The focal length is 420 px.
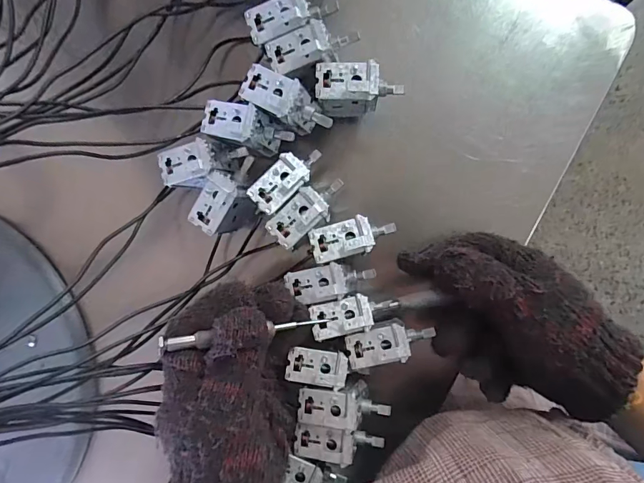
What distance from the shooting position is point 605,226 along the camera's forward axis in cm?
117.2

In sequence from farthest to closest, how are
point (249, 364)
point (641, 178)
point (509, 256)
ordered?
1. point (641, 178)
2. point (509, 256)
3. point (249, 364)

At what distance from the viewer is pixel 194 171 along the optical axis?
0.869ft

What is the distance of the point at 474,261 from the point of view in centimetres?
25.0

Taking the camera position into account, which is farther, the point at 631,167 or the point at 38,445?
the point at 631,167

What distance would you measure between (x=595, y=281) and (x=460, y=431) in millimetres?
1169

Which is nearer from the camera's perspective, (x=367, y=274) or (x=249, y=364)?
(x=249, y=364)

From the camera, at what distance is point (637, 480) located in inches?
7.64

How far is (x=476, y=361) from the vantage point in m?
0.259

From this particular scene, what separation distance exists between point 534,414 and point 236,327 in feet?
0.618

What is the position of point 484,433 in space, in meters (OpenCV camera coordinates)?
(0.092, 0.109, 0.237)

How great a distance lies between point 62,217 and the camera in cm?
58.7

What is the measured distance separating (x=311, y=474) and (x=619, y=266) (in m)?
1.238

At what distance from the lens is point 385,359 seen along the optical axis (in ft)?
0.838

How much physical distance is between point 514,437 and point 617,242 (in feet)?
3.901

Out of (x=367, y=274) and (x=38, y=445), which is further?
(x=38, y=445)

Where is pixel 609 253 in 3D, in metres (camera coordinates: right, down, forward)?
(0.812, 0.033, 1.177)

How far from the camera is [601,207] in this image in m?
1.171

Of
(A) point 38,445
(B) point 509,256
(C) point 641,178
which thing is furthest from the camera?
(C) point 641,178

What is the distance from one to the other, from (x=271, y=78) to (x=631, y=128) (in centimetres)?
127.7

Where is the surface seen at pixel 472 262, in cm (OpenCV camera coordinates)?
(9.0, 1.3, 24.9)

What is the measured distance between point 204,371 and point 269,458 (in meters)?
0.060

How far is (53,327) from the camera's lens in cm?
35.0
